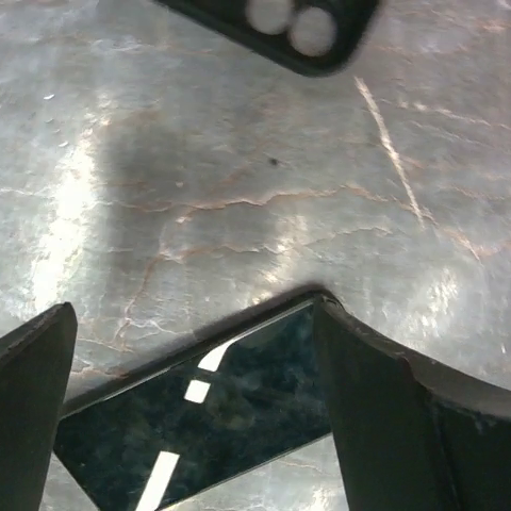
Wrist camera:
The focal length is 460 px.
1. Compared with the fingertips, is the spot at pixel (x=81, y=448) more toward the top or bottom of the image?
bottom
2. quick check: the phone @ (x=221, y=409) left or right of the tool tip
right
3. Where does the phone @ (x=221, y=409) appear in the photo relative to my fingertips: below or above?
below
